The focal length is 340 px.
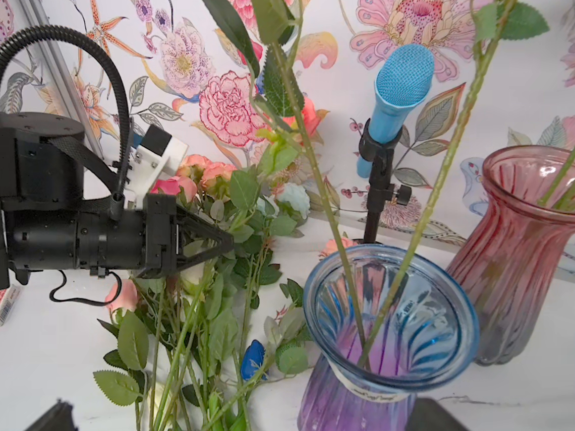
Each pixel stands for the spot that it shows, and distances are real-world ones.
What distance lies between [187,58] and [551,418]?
0.667 metres

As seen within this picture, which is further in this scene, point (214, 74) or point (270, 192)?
point (270, 192)

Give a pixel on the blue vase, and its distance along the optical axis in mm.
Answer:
[396, 312], 258 mm

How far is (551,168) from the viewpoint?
0.349m

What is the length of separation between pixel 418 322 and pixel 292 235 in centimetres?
35.1

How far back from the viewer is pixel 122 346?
1.235 feet

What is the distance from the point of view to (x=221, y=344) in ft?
1.317

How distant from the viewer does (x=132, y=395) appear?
1.174ft

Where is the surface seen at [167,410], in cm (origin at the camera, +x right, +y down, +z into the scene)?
(-13.3, 19.9, 34.5)

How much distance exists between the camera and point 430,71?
0.317 m

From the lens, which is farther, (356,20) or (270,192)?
(270,192)

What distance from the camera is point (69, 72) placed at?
0.716m

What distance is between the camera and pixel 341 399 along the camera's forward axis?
25.3 cm

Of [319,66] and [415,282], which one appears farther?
[319,66]

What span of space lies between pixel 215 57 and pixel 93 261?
1.336 ft

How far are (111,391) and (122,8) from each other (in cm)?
58.3

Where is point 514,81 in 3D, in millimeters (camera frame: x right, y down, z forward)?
(258, -142, 444)

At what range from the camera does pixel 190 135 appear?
2.229 feet
